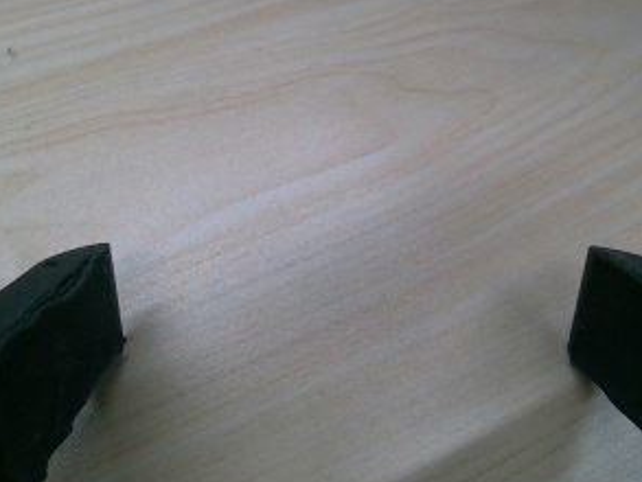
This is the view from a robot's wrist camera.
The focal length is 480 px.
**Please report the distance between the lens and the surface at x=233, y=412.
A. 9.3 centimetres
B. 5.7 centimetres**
A

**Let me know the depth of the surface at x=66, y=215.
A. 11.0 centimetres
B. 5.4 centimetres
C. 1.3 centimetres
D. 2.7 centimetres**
A

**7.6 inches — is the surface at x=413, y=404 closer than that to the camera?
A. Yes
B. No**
A

